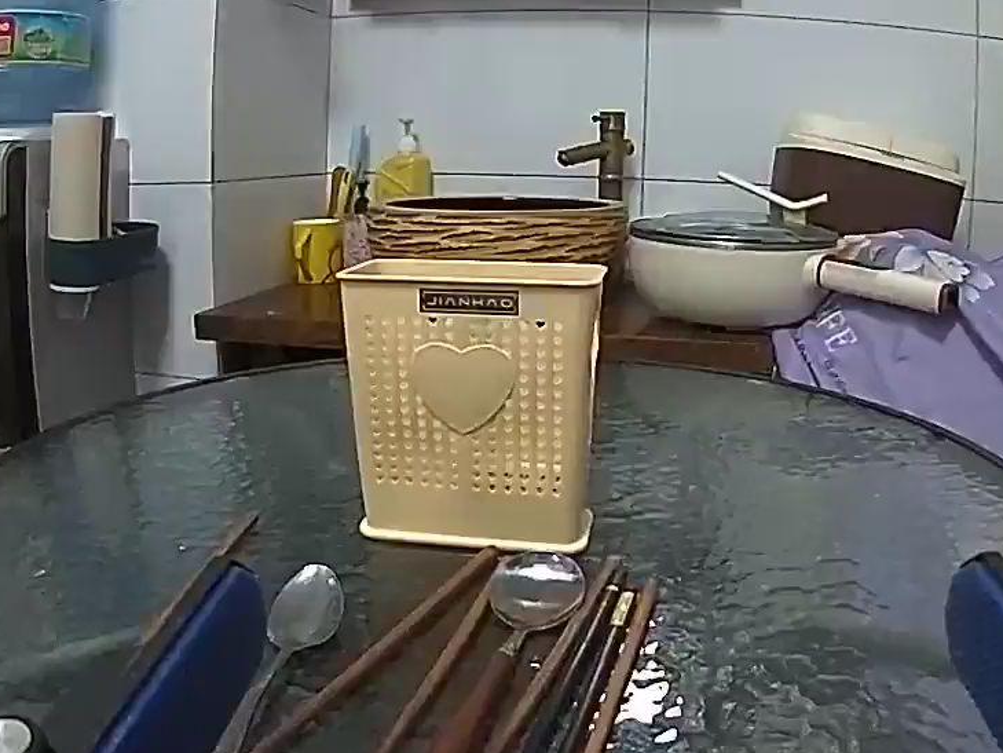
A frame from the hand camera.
Edge to edge, the cream perforated utensil holder spans 134 mm.
The steel spoon at x=307, y=607 has a depth from the camera of 364 mm.
Straight-line distance, the steel spoon at x=307, y=607 to the cream perforated utensil holder at x=467, y=359: 156 mm.
